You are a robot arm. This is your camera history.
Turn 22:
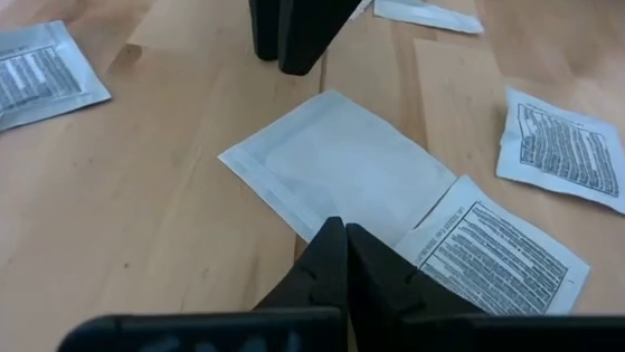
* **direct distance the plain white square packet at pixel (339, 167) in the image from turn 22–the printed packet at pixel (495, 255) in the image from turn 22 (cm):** 5.8
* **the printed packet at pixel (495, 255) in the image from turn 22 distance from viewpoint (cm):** 11.5
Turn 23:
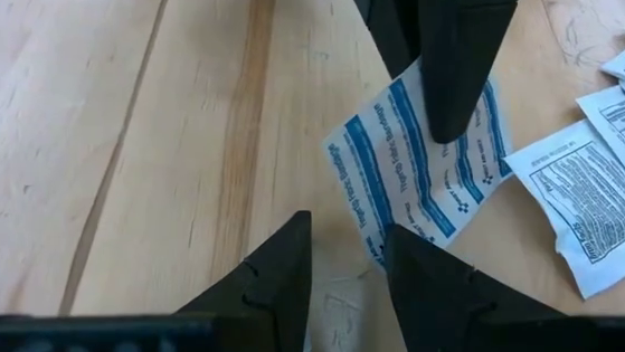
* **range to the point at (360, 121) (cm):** 8.3
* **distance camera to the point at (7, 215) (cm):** 9.7
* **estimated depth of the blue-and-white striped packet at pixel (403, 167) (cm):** 9.5
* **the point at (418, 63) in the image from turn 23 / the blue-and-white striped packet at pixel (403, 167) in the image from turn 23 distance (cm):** 2.6
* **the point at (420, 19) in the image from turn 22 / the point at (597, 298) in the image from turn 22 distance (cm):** 14.7
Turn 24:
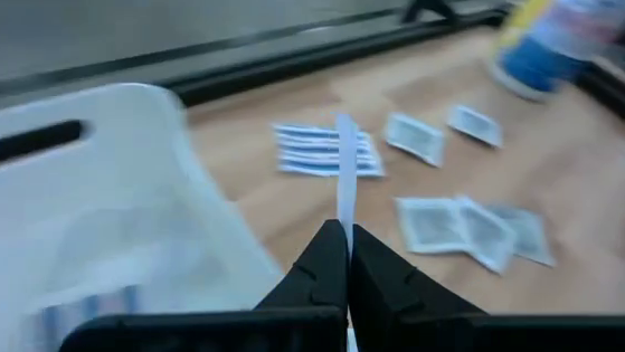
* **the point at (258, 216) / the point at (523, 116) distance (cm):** 36.4
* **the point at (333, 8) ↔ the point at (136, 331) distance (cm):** 129.6
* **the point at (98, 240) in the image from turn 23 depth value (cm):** 9.7
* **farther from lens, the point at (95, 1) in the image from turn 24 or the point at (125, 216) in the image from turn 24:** point at (95, 1) in the image from turn 24
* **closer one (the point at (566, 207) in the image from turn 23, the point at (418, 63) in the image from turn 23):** point at (418, 63) in the image from turn 23
